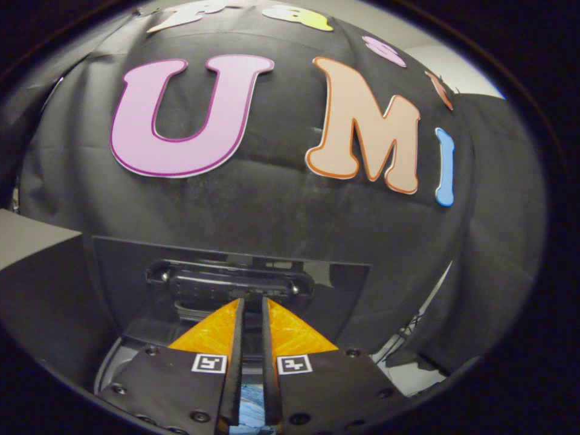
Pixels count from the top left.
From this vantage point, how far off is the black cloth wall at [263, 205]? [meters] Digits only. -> 0.332
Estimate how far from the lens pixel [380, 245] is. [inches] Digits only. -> 17.0
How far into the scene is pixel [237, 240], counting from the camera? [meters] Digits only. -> 0.335
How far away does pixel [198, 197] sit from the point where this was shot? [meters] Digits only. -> 0.301
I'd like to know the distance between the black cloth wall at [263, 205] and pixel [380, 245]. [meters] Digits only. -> 0.295
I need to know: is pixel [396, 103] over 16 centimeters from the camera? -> Yes
